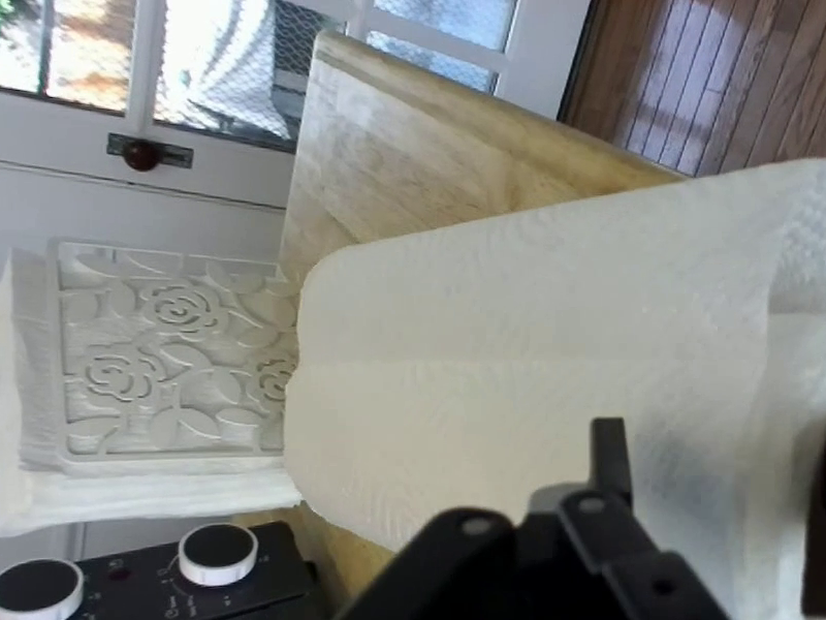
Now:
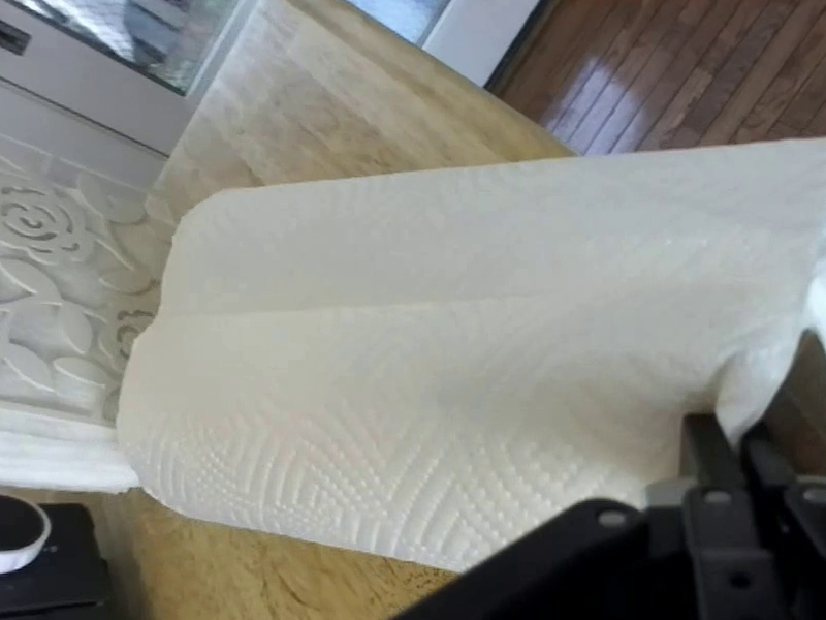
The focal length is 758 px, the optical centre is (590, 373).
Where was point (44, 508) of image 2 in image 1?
[252, 529]
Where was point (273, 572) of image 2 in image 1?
hidden
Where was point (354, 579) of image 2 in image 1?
hidden
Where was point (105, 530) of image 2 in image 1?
[306, 537]
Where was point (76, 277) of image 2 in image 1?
[220, 345]
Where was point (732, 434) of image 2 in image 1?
moved
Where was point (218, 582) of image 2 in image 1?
[381, 562]
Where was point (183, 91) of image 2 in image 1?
hidden
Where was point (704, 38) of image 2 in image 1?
out of view
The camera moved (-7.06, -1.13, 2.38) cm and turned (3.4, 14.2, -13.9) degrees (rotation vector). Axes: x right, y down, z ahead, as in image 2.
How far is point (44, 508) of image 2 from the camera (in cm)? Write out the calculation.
In image 1: (252, 529)
Lens distortion: small
Without the rotation = (252, 529) rotated by (-3.4, -14.2, 13.9) degrees = (-53, 479)
Disparity in x = -53 - 44 = -97 px
Pixels from centre = -53 - 590 = -643 px
Depth = (focal length · move right - pixels from centre · move ahead) / disparity = (758 · (-7.06) - (-643) · 2.38) / (-97) = (-5351.48 - (-1530.34)) / (-97) = -3821.14 / (-97) = 39.4 cm
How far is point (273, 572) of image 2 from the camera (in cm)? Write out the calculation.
In image 1: hidden, so can't triangulate
Depth by eye ≈ 34.2 cm
